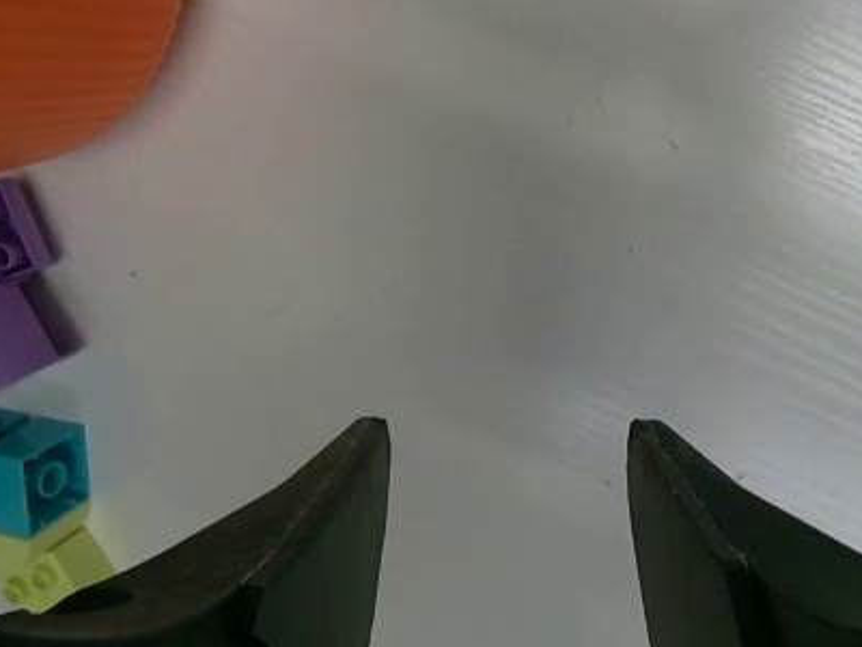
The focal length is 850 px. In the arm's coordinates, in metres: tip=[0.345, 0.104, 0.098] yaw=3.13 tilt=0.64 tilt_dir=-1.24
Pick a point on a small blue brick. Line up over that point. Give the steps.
Small blue brick: pixel (35, 466)
Spot straight below the gripper: (602, 294)
Offset right in the image: about -0.197 m
Offset up in the image: about -0.068 m
Image right, in the arm's axes = (cos(yaw), sin(yaw)) = (cos(3.13), sin(3.13)) = (-1.000, 0.012)
Image up, in the arm's axes = (-sin(yaw), cos(yaw)) = (-0.012, -1.000)
Move = offset right * image right + offset up * image up = -0.197 * (-1.000, 0.012) + (-0.068) * (-0.012, -1.000) = (0.198, 0.066) m
Goal = tip + move = (0.345, 0.104) + (0.198, 0.066) = (0.543, 0.170) m
Distance to move = sqrt(0.198^2 + 0.066^2) = 0.209 m
Lined up before moving (within 0.02 m)? 0.209 >= 0.02, so no
